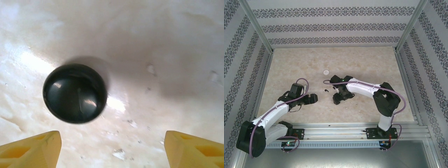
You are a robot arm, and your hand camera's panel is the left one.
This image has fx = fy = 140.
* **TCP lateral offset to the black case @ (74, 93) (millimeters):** 27 to the left
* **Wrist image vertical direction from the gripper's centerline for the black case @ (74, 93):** up
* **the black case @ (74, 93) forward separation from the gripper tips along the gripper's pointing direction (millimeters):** 17
